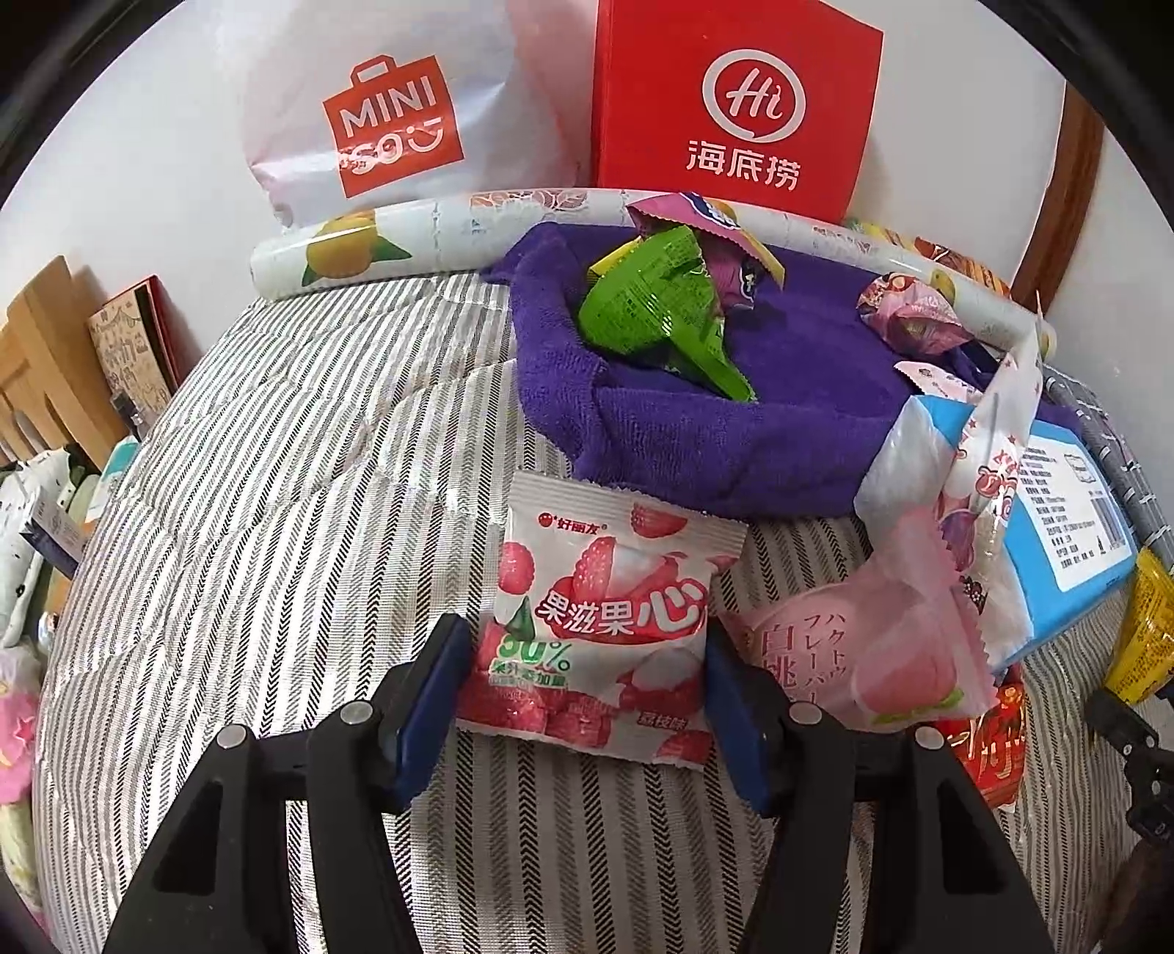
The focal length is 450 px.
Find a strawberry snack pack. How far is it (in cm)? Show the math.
Location: (593, 641)
Edges: (495, 600), (704, 639)
Span in the image = sqrt((704 - 495)^2 + (639 - 600)^2) = 213 px
Actual span: about 5.1 cm
Depth = focal length * actual span / span in the image = 450 * 5.1 / 213 = 10.8 cm
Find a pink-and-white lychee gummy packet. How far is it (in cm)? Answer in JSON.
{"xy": [886, 650], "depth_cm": 8.0}
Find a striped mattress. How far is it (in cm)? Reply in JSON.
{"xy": [315, 498], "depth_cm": 15.1}
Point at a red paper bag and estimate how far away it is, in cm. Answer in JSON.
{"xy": [674, 130], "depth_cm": 24.1}
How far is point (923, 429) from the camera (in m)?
0.110
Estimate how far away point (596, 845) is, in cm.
8.7
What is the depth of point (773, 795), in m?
0.059
